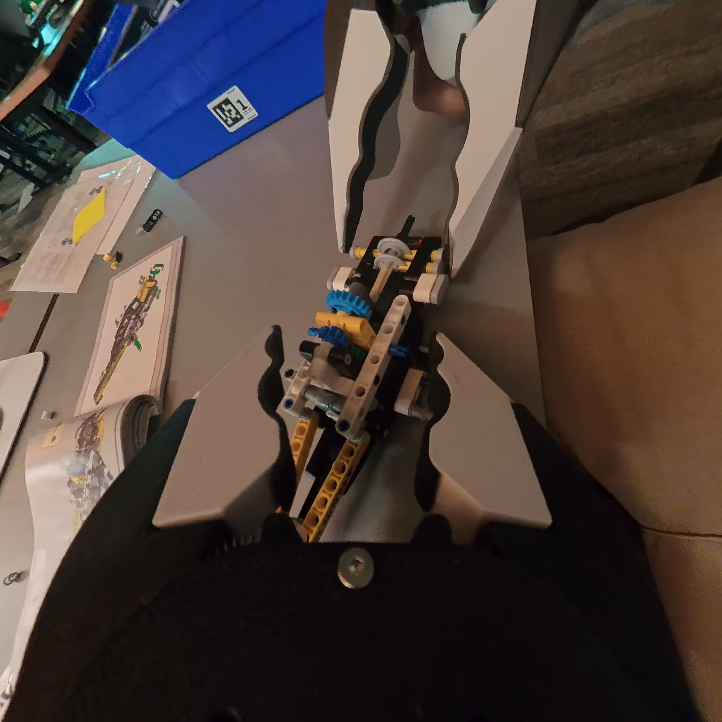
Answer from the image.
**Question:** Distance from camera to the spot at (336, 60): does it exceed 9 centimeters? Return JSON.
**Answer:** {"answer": true}

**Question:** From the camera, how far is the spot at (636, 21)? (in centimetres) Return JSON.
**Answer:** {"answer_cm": 98.5}

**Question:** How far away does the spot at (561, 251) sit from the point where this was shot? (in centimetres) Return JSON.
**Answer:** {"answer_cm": 20.7}

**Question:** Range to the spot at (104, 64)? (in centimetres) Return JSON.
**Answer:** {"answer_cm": 33.3}

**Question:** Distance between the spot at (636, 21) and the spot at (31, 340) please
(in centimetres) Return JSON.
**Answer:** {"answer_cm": 181.8}

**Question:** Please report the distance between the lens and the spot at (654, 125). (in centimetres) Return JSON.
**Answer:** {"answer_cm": 85.8}

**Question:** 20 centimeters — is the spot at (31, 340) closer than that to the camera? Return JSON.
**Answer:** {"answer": false}

